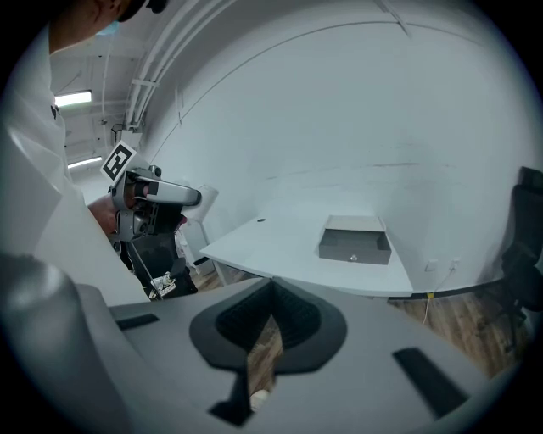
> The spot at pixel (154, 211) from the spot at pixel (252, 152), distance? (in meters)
about 0.905 meters
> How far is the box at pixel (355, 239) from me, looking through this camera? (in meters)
about 0.475 meters
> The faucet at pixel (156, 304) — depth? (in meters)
I can't see the faucet here.
